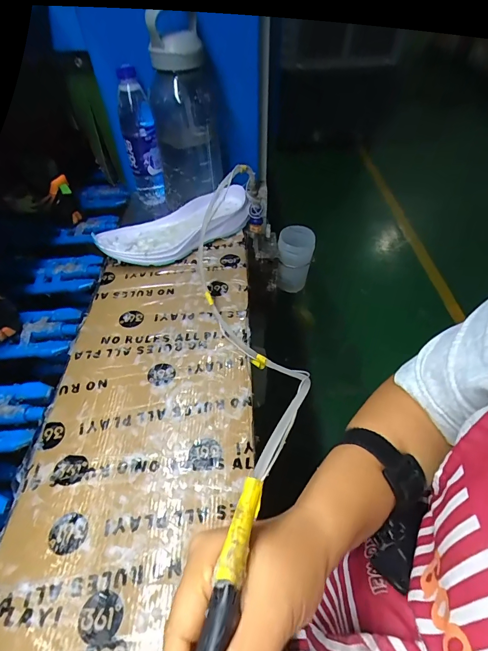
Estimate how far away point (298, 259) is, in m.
0.720
